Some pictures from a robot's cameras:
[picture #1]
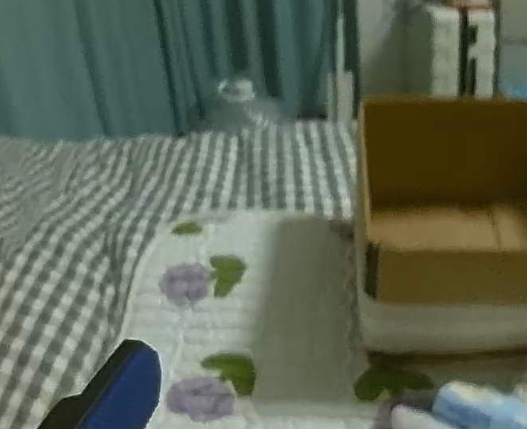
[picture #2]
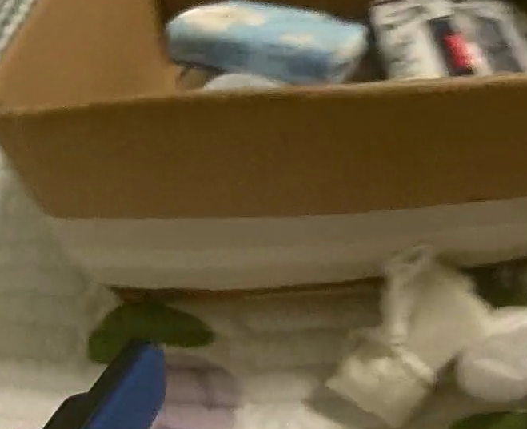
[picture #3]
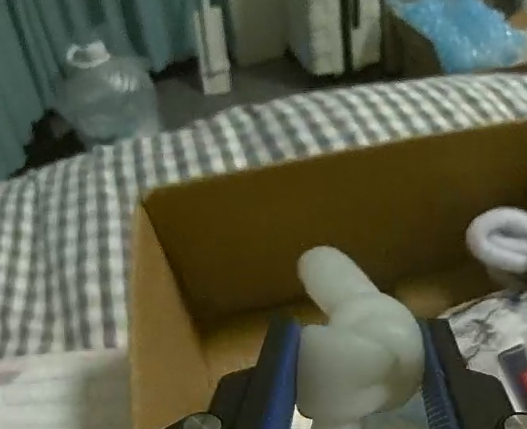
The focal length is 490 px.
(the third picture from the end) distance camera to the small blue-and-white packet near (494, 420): 23.3cm.
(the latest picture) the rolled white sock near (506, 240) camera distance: 22.1cm.
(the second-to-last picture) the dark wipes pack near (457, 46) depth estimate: 18.1cm.
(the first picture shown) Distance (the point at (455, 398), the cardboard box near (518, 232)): 20.9cm.
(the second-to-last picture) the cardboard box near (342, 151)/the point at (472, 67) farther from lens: The point at (472, 67).
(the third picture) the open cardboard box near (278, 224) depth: 23.4cm.
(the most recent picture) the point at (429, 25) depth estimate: 136.4cm.
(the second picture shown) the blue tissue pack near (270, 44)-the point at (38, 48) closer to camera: The point at (38, 48).
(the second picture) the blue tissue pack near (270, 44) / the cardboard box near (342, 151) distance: 8.0cm.
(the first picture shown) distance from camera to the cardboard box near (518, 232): 39.6cm.
